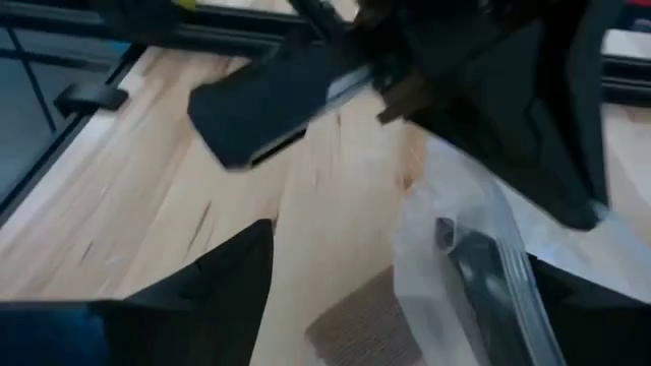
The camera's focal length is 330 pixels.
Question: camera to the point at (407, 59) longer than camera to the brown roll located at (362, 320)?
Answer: No

